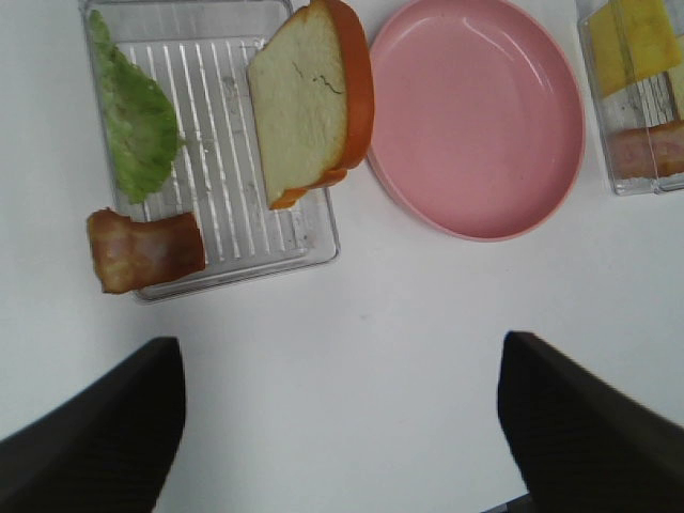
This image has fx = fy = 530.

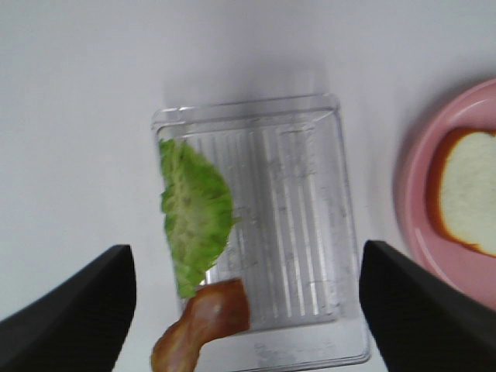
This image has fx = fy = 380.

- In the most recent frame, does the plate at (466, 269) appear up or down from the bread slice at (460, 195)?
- down
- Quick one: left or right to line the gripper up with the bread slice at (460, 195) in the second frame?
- right
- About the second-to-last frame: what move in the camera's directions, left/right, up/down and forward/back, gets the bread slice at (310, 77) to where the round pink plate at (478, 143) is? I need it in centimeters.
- right by 13.6 centimetres, then down by 1.3 centimetres, then forward by 14.9 centimetres
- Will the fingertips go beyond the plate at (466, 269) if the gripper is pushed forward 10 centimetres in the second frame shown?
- no
